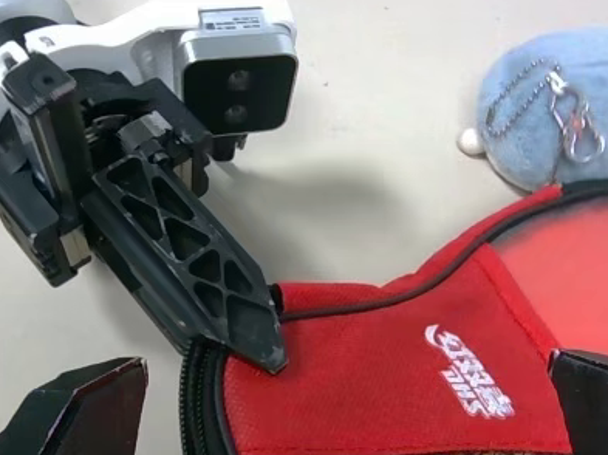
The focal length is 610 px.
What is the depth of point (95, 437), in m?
0.080
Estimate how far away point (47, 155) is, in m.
0.147
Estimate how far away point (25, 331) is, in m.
0.224
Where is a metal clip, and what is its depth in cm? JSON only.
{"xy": [573, 124], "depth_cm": 23.0}
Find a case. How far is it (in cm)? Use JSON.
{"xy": [440, 454], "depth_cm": 14.7}
